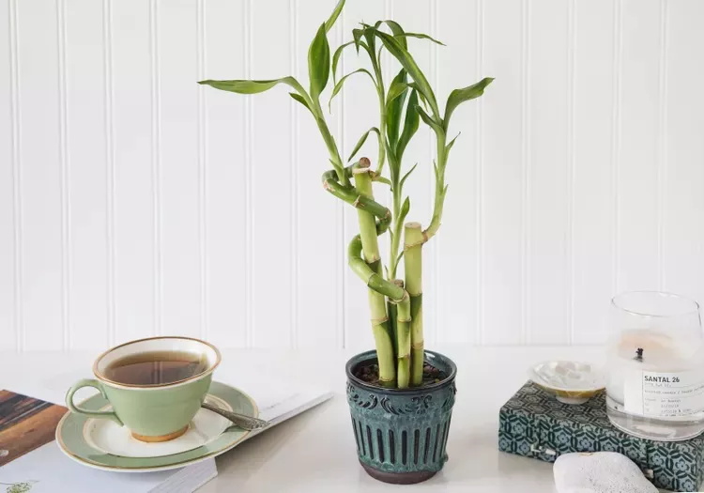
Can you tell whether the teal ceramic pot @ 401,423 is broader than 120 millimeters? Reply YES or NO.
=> NO
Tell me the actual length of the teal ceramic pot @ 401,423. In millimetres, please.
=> 98 millimeters
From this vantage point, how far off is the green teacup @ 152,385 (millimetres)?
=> 811 millimeters
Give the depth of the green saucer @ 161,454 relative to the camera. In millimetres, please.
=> 816 millimeters
